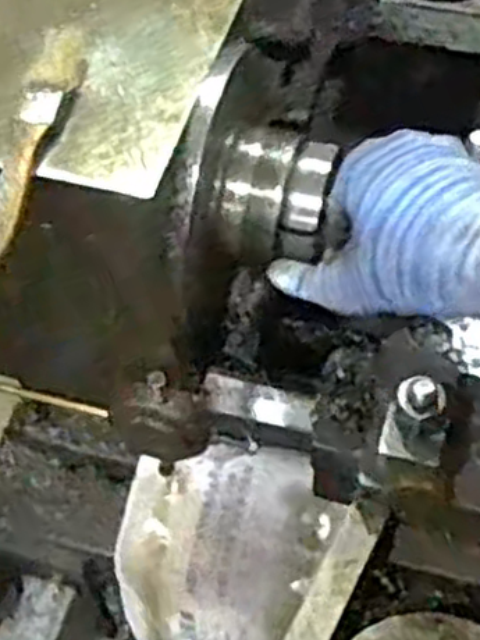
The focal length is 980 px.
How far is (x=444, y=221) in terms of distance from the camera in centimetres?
39.7

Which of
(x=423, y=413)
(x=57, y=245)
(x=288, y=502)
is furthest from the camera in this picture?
(x=288, y=502)

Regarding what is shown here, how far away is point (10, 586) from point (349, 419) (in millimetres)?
294

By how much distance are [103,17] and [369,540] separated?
0.291m

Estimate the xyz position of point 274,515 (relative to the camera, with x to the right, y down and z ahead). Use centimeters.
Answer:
(2.2, 12.5, 63.4)

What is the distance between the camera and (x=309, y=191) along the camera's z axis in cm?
49.3

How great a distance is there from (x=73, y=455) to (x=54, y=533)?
5.5 cm

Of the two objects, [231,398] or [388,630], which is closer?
[388,630]

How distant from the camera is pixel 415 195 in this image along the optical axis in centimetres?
40.9

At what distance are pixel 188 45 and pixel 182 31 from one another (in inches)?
0.43

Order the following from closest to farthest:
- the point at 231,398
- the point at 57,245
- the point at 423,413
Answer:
the point at 423,413 → the point at 57,245 → the point at 231,398

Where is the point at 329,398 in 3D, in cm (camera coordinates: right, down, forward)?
(4.9, 4.3, 54.3)

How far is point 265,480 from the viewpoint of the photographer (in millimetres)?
634

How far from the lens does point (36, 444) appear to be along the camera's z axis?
27.01 inches

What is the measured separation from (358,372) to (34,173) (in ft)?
0.707

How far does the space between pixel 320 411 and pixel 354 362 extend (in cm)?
3.3

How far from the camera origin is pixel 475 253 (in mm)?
386

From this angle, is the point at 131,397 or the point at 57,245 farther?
the point at 131,397

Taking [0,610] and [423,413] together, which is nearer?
[423,413]

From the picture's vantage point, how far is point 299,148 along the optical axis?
0.500 metres

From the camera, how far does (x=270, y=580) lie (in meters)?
0.632

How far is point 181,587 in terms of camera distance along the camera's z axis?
643mm

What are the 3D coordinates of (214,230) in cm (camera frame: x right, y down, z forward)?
(-1.3, -4.5, 48.7)
